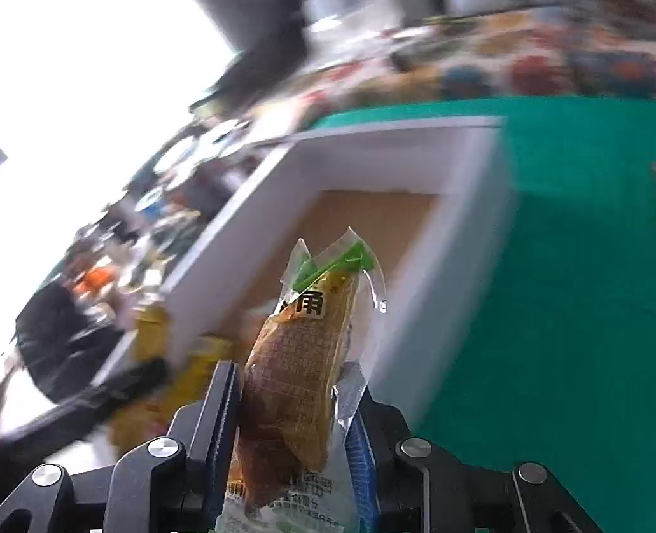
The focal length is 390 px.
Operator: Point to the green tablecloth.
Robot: x=576, y=360
